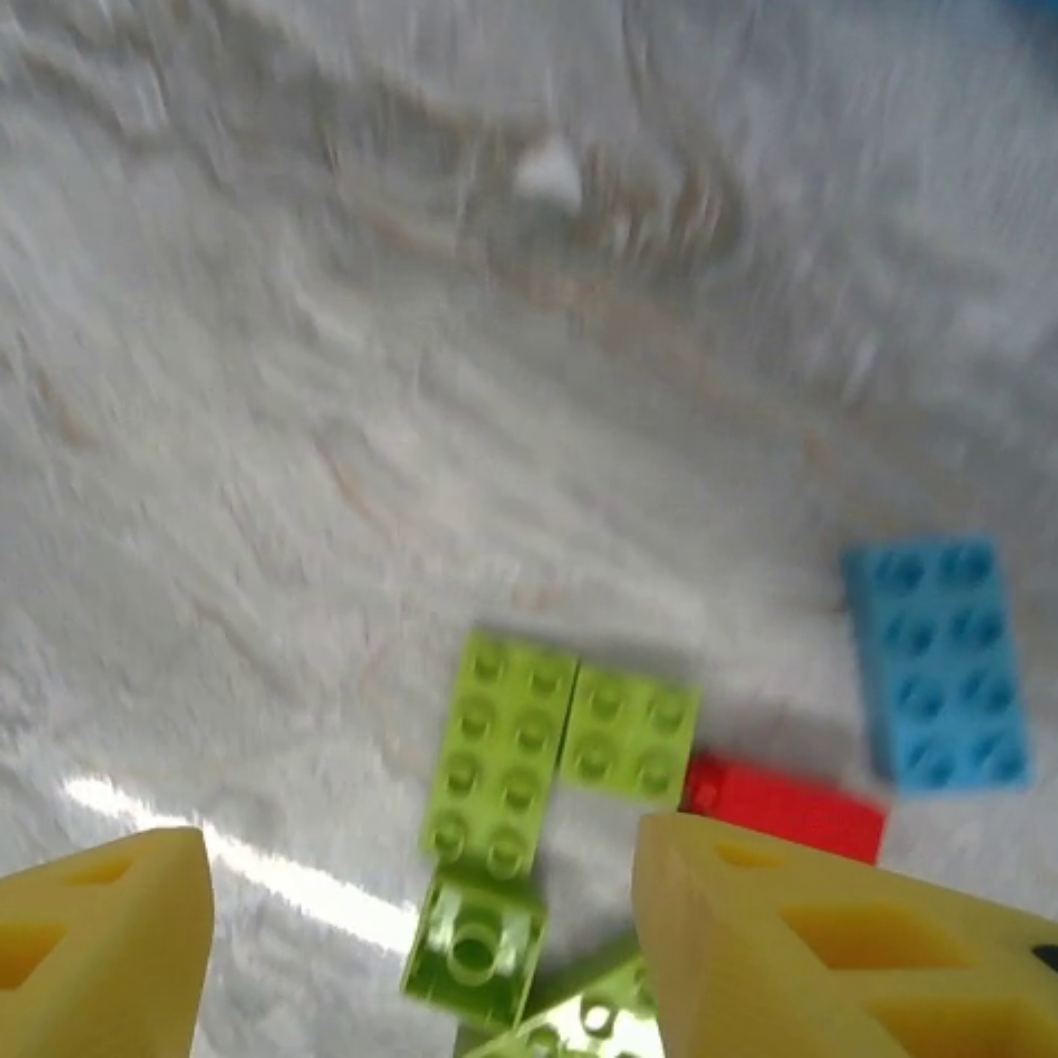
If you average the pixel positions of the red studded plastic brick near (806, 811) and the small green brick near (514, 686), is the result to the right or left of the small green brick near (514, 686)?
right
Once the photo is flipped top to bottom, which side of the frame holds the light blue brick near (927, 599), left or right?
right
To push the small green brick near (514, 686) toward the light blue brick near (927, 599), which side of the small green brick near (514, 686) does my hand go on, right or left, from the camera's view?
left
